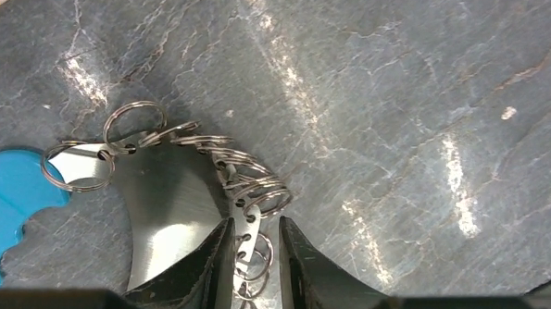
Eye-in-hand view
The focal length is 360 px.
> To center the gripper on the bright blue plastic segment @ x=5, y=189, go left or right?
Left
